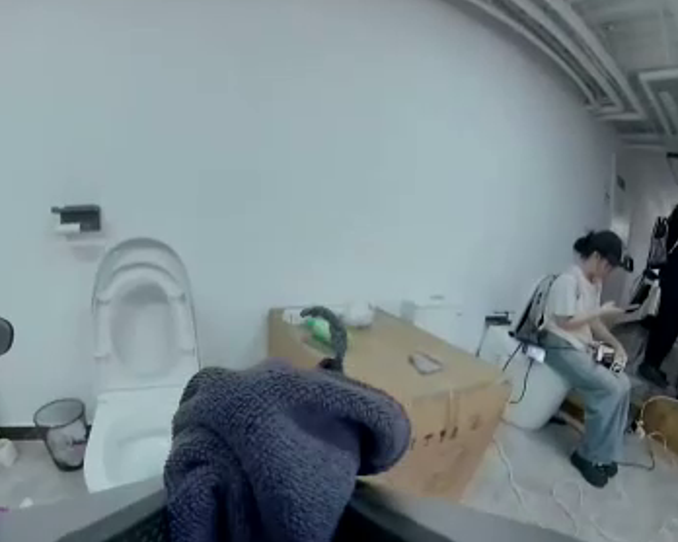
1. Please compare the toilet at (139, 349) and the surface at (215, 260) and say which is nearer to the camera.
The toilet at (139, 349).
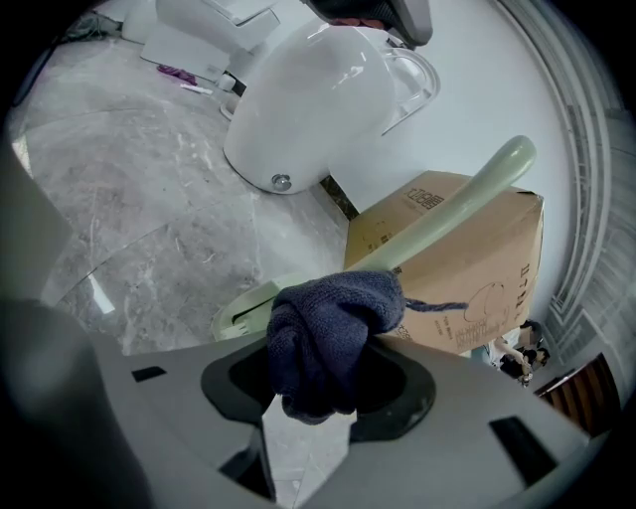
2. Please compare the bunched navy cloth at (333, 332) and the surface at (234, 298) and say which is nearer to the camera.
The bunched navy cloth at (333, 332).
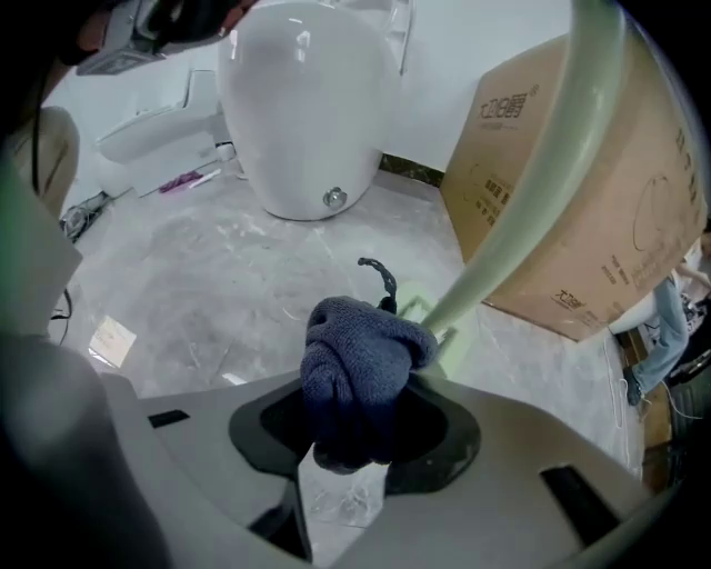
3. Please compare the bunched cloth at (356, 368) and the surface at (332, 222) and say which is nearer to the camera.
The bunched cloth at (356, 368).
